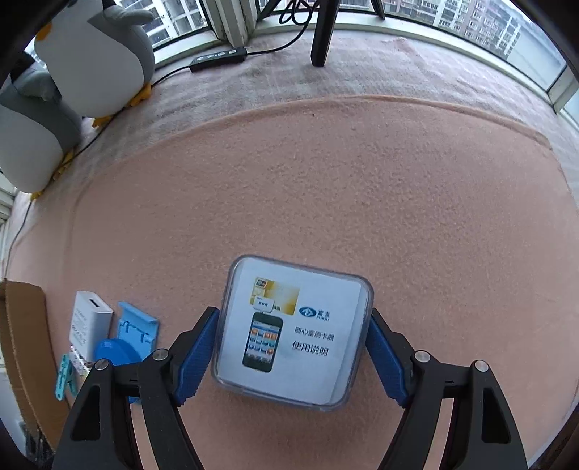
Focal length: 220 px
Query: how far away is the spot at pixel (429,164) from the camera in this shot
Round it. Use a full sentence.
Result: The spot at pixel (429,164) lies at roughly 14 cm from the camera.
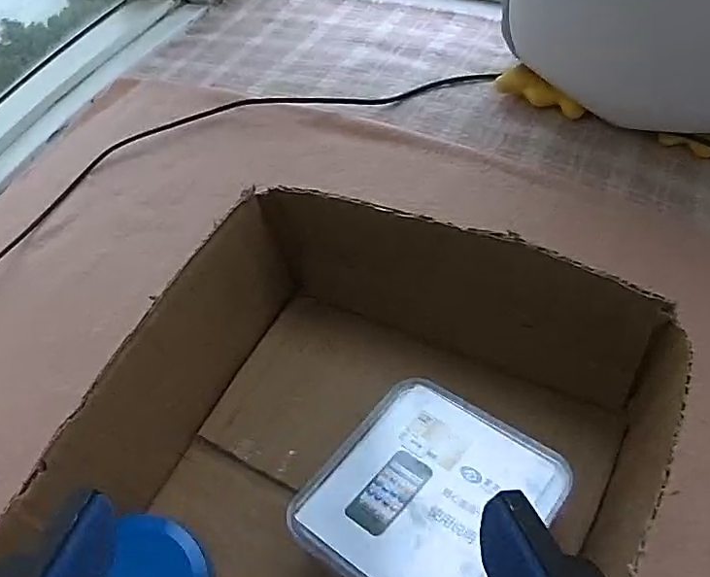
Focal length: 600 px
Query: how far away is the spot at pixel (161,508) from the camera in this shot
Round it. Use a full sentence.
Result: The spot at pixel (161,508) lies at roughly 22 cm from the camera.
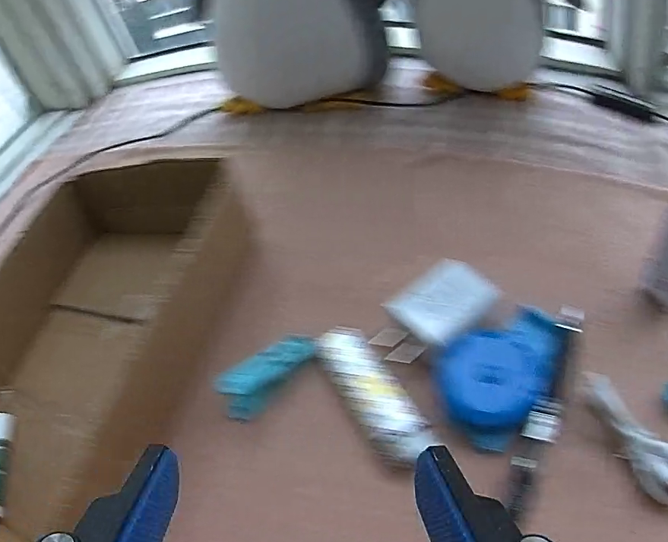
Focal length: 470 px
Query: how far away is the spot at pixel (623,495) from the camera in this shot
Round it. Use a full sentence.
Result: The spot at pixel (623,495) lies at roughly 17 cm from the camera.
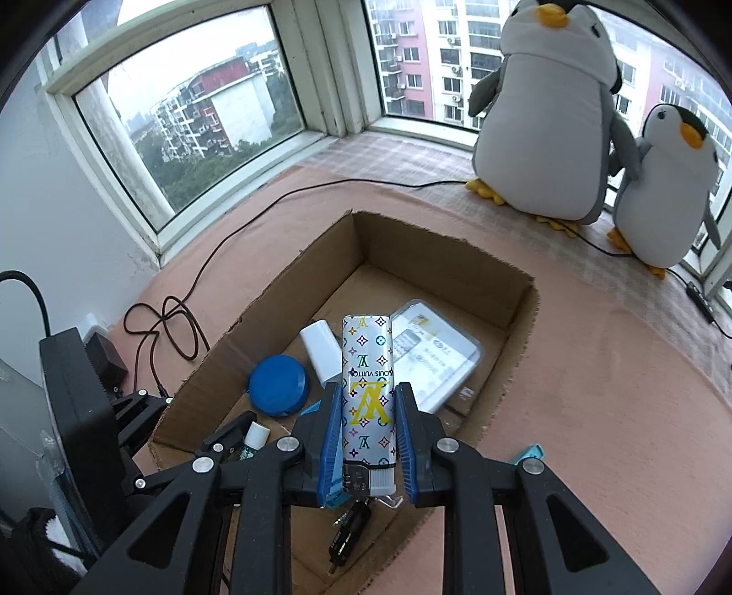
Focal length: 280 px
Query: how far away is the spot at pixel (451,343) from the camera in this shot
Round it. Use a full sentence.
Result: The spot at pixel (451,343) lies at roughly 18 cm from the camera.
